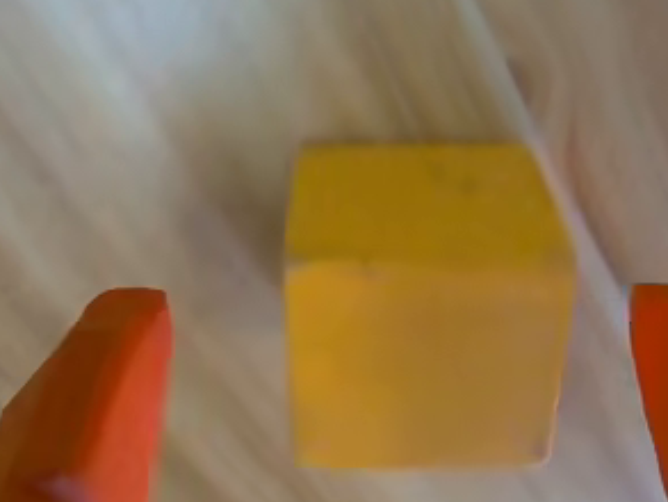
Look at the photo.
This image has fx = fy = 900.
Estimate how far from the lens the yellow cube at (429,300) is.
The depth is 121 mm.
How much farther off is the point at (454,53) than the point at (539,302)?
That's about 24 mm.
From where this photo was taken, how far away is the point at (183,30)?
The camera is 144 mm from the point at (183,30).
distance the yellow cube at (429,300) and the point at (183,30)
Estimated: 60 mm.
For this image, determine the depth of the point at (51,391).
Maybe 113 mm.
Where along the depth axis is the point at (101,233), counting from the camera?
About 163 mm.
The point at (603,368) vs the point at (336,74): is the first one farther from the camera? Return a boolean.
true
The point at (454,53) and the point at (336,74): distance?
Roughly 20 mm in a straight line.
